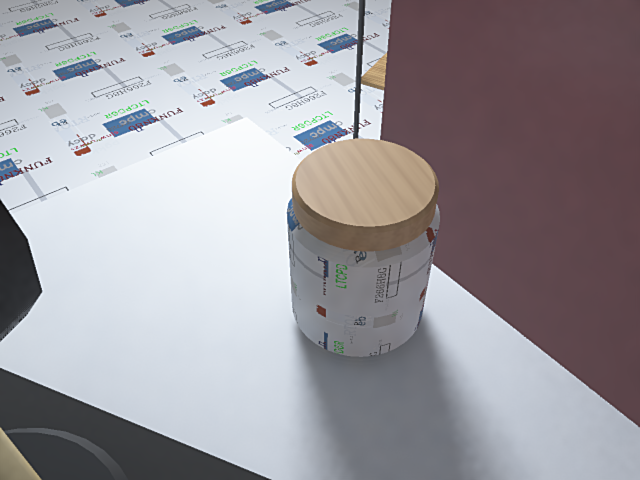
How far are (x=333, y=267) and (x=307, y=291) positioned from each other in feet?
0.100

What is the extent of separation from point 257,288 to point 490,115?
26.4 cm

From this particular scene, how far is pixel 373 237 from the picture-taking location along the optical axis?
0.249 metres

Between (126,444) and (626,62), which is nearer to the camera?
(126,444)

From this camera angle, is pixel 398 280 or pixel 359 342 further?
pixel 359 342

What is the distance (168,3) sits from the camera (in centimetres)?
216.7

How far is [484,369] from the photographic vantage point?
30.7 cm

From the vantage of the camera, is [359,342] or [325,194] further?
[359,342]

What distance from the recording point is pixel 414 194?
262mm

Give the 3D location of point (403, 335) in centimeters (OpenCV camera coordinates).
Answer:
(4.3, 4.9, 30.6)

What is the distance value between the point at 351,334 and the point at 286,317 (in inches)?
2.05

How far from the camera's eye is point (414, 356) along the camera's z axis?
1.027 ft

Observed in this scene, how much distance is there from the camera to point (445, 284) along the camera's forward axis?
13.73 inches

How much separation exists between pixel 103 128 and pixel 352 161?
1.470m

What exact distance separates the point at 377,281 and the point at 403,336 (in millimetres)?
55

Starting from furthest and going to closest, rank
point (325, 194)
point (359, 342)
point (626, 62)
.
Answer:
point (626, 62) > point (359, 342) > point (325, 194)

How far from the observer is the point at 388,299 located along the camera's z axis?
276 millimetres

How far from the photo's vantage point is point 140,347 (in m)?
0.317

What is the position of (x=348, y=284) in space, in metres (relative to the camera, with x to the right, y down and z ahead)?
(0.013, 0.020, 0.267)

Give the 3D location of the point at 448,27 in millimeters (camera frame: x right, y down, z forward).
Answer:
(105, -174, 484)

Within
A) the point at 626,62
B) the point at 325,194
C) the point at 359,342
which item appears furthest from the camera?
the point at 626,62

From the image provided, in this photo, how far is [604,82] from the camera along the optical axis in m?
0.397

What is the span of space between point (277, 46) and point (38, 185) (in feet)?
2.926
